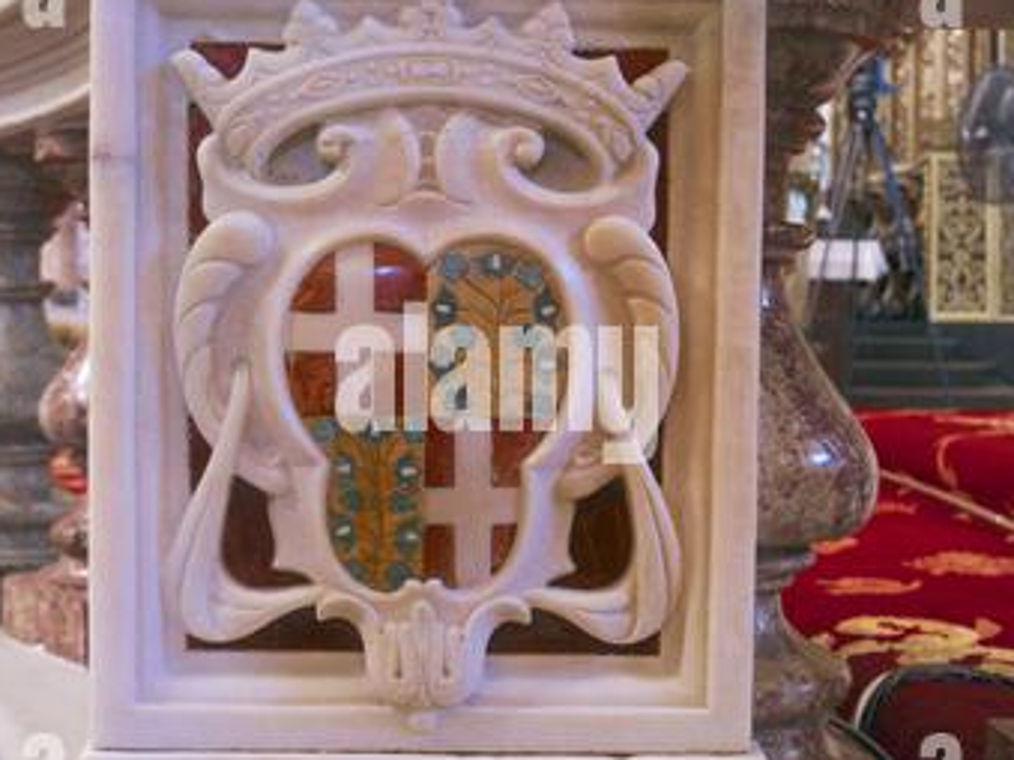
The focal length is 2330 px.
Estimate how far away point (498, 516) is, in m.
1.62
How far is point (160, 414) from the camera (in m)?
1.61
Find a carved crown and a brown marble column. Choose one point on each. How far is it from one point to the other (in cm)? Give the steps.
Carved crown: pixel (426, 76), depth: about 158.1 cm
Brown marble column: pixel (809, 408), depth: about 177.5 cm
Offset in the image plane: about 36.3 cm
Depth offset = 177.5 - 158.1 = 19.4 cm
Straight-line distance = sqrt(offset in the image plane^2 + depth offset^2) = sqrt(36.3^2 + 19.4^2) = 41.2 cm
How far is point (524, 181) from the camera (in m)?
1.59
